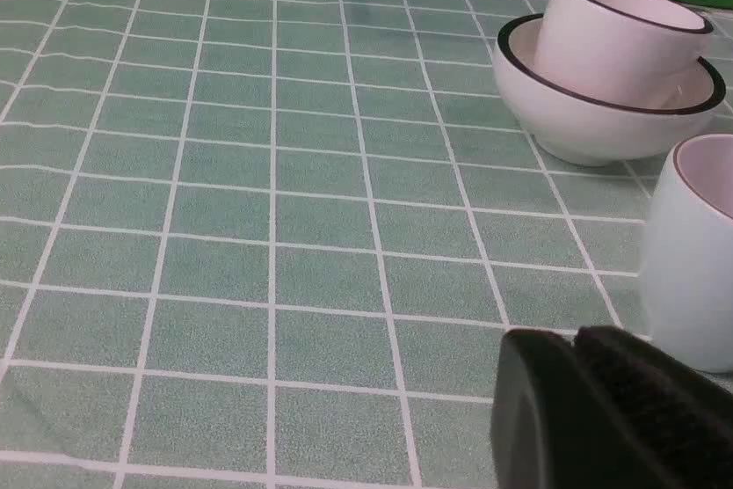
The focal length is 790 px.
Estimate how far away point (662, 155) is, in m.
0.441
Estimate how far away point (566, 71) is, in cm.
39.4
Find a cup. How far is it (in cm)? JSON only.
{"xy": [732, 257], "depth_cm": 26.7}
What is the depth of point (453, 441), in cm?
27.2
